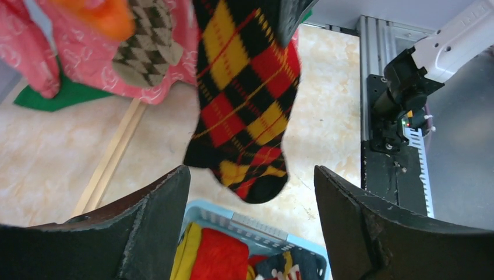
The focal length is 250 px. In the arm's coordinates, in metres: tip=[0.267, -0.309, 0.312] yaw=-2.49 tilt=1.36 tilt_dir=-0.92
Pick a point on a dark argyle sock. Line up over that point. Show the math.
Dark argyle sock: pixel (247, 75)
Spot straight below the gripper: (246, 231)
Offset right in the image ~ -0.003 m
Offset up in the image ~ 0.047 m
Image right, in the arm's axes = (cos(yaw), sin(yaw)) = (cos(-2.49), sin(-2.49)) = (-0.795, -0.606)
Image up, in the arm's axes = (-sin(yaw), cos(yaw)) = (0.606, -0.795)
Move = offset right * image right + offset up * image up = -0.003 * (-0.795, -0.606) + 0.047 * (0.606, -0.795) = (0.031, -0.036) m
Goal = tip + move = (0.267, -0.309) + (0.031, -0.036) = (0.298, -0.345) m
Length of the move = sqrt(0.031**2 + (-0.036)**2) = 0.048 m
Lined up before the move (within 0.02 m)? 0.048 >= 0.02, so no
